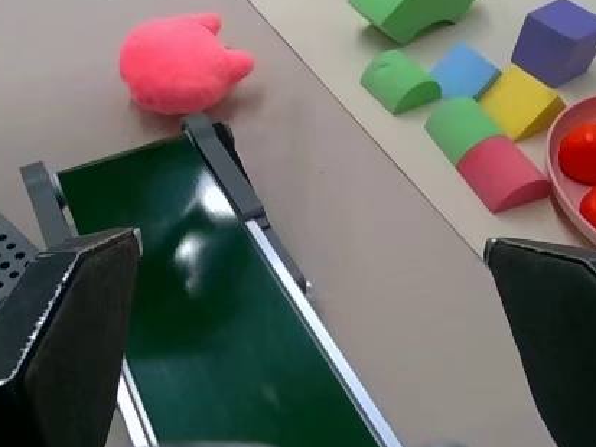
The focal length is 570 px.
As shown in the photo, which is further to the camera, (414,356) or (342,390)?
(414,356)

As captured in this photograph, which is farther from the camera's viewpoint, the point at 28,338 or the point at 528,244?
the point at 528,244

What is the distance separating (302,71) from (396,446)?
1.152ft

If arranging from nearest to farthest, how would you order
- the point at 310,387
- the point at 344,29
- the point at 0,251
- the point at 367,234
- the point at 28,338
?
the point at 28,338 < the point at 310,387 < the point at 0,251 < the point at 367,234 < the point at 344,29

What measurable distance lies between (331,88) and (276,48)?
8.5 centimetres

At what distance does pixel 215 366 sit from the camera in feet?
0.90

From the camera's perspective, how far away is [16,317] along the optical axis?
0.06 meters

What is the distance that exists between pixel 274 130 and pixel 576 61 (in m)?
0.26

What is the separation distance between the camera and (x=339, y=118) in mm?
469

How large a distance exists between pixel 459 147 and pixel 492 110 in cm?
6.1

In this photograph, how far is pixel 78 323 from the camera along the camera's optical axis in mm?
69

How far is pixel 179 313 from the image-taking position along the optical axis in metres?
0.29

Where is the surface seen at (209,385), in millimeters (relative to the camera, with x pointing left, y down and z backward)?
(42, 77, -268)

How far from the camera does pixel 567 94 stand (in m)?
0.49

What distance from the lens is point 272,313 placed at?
0.30 m

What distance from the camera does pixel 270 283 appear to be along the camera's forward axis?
1.012 feet

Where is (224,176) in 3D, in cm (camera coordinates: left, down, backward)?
(4.5, -2.9, -34.6)

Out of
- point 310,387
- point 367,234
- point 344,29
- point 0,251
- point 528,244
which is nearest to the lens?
point 528,244

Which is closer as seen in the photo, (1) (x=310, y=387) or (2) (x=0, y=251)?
(1) (x=310, y=387)

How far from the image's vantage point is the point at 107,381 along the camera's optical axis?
8.0 cm

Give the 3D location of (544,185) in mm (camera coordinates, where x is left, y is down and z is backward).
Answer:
(-169, -26, -395)

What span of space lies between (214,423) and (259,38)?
0.39m

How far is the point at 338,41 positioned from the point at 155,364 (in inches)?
14.29
